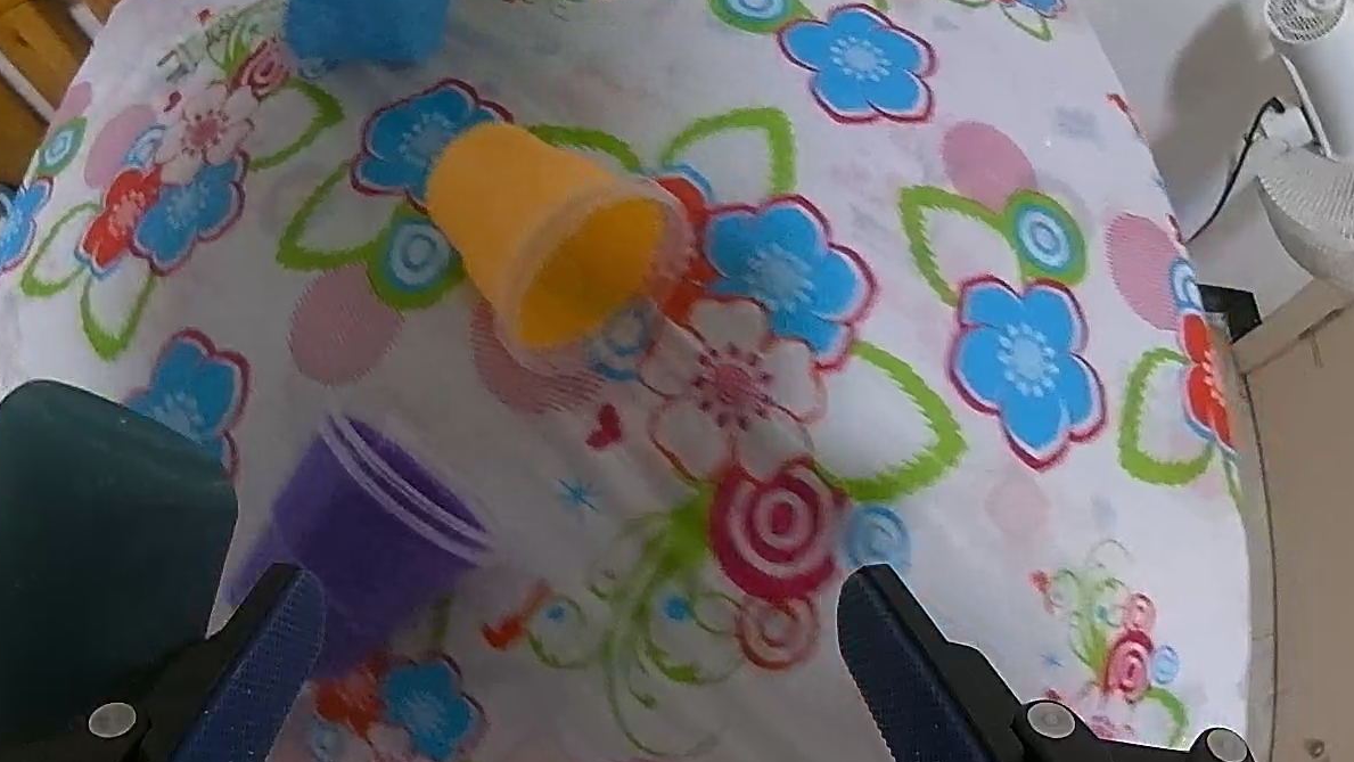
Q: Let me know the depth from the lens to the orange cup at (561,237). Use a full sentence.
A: The range from the camera to the orange cup at (561,237) is 21 centimeters.
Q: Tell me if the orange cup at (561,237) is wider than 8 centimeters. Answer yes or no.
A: No.
